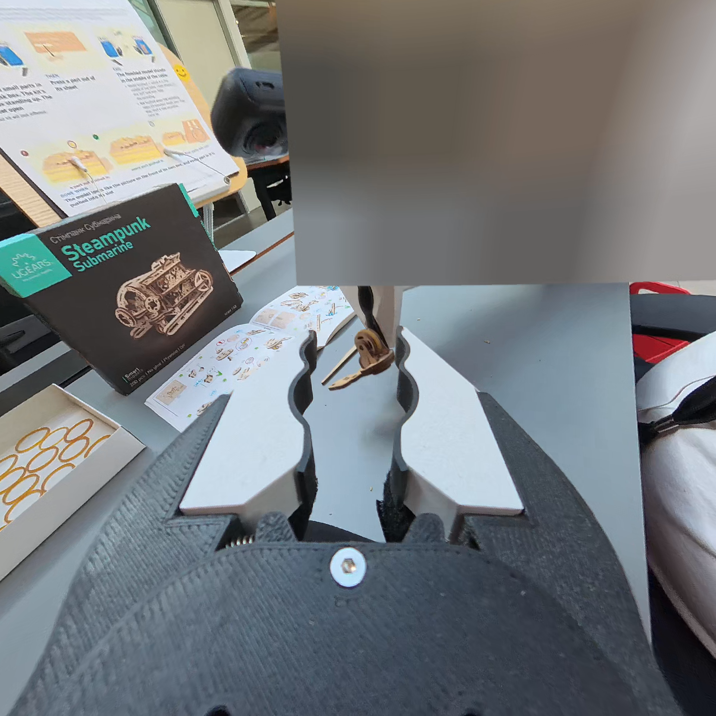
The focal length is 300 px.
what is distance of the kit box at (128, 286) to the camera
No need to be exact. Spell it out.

thirteen inches

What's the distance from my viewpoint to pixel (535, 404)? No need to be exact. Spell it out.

nine inches

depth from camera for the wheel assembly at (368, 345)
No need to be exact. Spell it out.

eight inches

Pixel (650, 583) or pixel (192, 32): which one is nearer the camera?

pixel (650, 583)

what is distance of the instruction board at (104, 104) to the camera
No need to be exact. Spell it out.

seventeen inches

